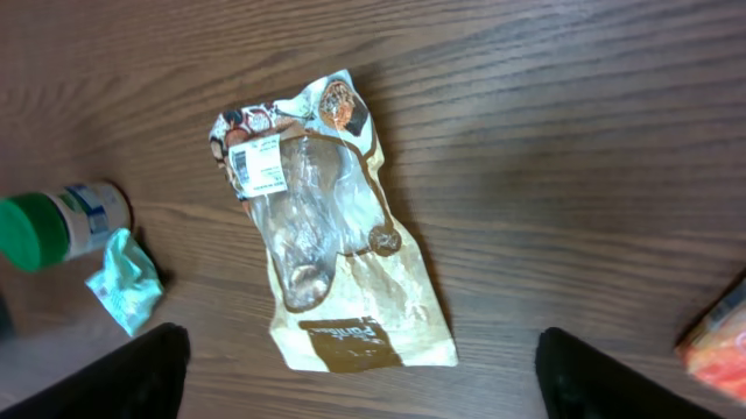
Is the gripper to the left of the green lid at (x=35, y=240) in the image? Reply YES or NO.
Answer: NO
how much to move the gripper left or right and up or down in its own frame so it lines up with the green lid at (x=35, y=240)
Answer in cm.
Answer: left: 27.6 cm, then down: 8.1 cm
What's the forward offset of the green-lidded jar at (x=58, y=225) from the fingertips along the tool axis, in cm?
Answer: about 21.0 cm
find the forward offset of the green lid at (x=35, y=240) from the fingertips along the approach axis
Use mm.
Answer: about 195 mm
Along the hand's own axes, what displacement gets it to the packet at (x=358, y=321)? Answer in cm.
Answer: left: 0.9 cm, then down: 11.8 cm, then forward: 14.3 cm
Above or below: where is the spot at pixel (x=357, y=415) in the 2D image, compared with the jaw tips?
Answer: below
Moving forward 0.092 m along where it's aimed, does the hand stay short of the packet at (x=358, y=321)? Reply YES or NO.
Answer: YES
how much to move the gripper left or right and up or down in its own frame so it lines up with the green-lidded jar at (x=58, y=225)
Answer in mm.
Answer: left: 266 mm, then down: 74 mm
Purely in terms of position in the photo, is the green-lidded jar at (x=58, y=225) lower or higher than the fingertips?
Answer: higher
